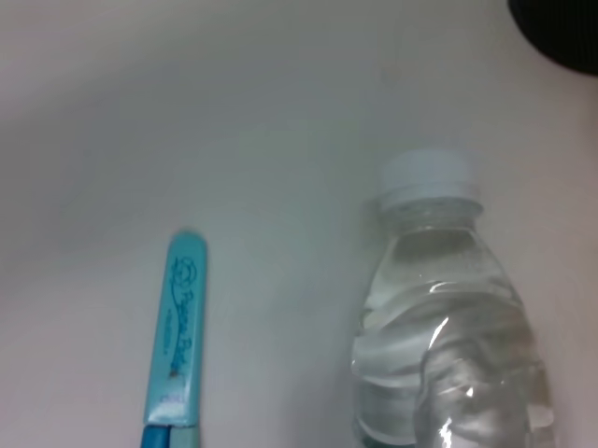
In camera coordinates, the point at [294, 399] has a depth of 20 cm.
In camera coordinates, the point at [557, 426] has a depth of 20 cm.
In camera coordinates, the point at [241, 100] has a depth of 23 cm.
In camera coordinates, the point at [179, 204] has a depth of 22 cm.
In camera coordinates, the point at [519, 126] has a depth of 23 cm.
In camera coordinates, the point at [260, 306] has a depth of 21 cm.
